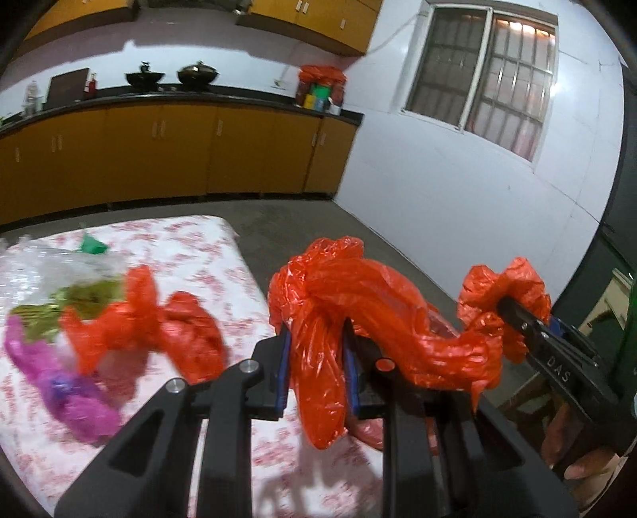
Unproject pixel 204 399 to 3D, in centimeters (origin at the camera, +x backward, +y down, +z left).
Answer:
(-6.1, 4.4, 3.5)

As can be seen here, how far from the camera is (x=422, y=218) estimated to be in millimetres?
1549

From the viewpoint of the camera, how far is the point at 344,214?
2083 mm

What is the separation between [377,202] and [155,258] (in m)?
1.749

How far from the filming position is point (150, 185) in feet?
4.268

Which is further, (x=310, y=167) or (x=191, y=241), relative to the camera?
(x=310, y=167)

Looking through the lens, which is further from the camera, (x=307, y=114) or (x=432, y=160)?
(x=307, y=114)

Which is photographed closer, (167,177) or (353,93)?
(167,177)

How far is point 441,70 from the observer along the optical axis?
1.309 m

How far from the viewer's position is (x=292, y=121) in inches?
62.14

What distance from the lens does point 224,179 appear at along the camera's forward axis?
159.7cm

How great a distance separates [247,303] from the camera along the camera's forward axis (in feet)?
1.055

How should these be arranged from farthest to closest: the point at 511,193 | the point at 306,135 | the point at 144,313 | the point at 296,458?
the point at 306,135
the point at 511,193
the point at 144,313
the point at 296,458

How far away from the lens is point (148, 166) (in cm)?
122.0

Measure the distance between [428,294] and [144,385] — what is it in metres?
1.500

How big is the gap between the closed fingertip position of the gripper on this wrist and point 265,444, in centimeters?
15.0

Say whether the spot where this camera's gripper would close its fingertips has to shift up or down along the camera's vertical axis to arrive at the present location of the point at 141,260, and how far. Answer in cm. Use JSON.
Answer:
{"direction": "up", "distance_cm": 3.4}

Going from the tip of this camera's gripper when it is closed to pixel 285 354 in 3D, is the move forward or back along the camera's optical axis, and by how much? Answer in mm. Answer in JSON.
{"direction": "back", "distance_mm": 46}

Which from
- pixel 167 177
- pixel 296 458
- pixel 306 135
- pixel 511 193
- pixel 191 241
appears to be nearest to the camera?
pixel 296 458

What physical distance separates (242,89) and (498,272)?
92.18 inches

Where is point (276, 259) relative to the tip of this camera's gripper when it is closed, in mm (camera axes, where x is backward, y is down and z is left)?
(-1176, -40, 222)

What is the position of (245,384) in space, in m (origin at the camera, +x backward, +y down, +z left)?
(-0.066, 0.038, 0.022)

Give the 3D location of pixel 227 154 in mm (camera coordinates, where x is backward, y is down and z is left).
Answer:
(-1493, -729, 622)

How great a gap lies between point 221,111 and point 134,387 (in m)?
1.611

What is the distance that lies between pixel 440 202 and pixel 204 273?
4.905ft

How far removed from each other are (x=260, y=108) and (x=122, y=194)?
111.0 cm

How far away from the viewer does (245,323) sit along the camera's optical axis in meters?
0.293
